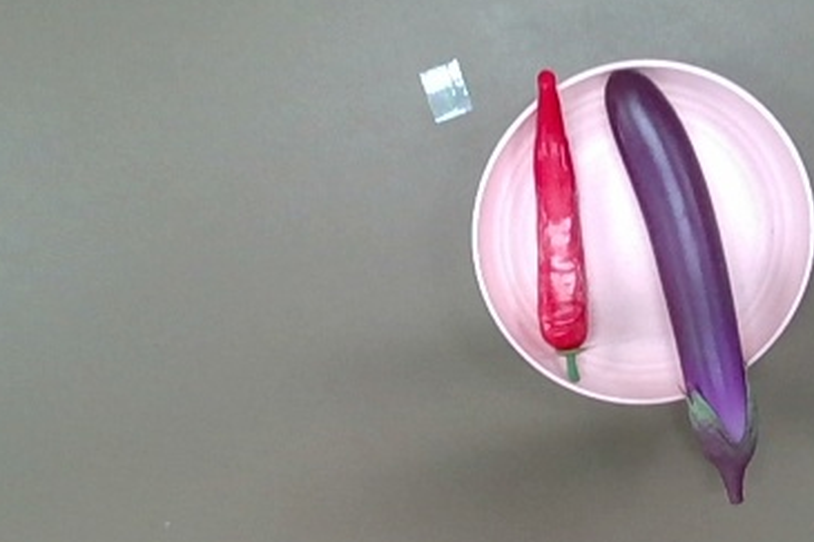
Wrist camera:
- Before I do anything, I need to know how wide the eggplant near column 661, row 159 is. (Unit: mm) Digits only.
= 36
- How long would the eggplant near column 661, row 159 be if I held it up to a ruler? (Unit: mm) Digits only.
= 235
